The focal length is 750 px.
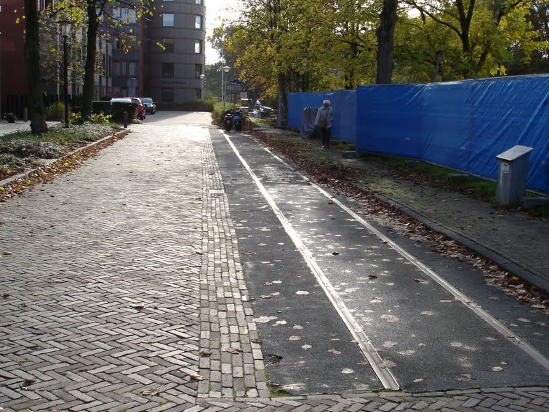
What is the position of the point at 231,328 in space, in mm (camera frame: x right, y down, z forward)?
(-360, 1022, 6239)

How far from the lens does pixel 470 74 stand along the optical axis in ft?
100

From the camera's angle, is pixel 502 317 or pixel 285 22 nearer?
pixel 502 317

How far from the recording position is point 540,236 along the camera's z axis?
33.4 ft

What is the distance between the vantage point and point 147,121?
5985 centimetres

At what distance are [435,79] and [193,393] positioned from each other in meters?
19.3

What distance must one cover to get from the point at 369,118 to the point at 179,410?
66.2ft

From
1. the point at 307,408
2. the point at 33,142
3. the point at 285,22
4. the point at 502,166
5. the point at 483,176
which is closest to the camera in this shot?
the point at 307,408

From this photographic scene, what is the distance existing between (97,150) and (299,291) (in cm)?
1998

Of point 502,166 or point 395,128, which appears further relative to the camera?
point 395,128

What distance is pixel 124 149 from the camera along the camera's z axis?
27.3 meters

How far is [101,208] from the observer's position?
1271 cm

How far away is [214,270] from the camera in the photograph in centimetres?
843

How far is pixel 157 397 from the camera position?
4712mm

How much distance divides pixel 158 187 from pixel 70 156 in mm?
6899

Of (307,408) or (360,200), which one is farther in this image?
(360,200)

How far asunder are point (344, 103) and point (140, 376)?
25195mm

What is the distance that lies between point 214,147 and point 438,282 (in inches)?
914

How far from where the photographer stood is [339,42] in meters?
33.6

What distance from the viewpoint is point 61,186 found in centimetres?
1563

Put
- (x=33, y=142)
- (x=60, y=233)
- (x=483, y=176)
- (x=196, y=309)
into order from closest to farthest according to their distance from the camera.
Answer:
(x=196, y=309), (x=60, y=233), (x=483, y=176), (x=33, y=142)

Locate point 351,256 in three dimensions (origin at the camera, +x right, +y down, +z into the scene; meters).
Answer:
(0.96, 0.63, 9.36)

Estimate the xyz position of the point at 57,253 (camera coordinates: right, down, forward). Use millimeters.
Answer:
(-2558, 563, 8907)
